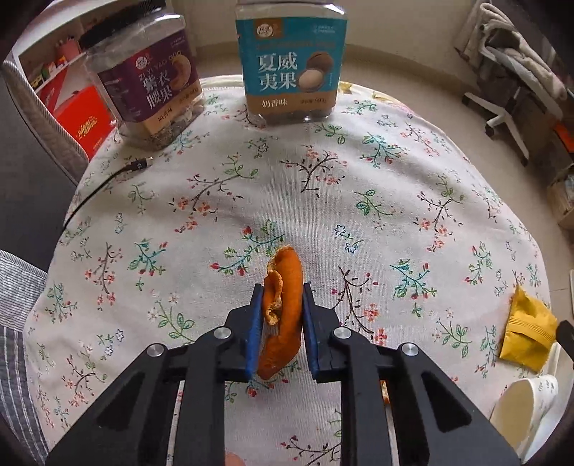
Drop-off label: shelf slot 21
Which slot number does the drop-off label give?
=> Shelf slot 21
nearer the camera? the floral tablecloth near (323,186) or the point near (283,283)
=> The point near (283,283)
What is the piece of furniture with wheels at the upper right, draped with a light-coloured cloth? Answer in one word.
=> Chair
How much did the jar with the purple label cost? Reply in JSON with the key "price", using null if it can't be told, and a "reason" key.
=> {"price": null, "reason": "The photo does not show what the jar cost."}
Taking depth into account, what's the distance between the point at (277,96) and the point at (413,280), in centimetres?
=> 19.1cm
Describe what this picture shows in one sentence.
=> A black two-fingered gripper is positioned around an orange-brown, elongated item above a table with a floral cloth, with two labelled jars standing toward the back.
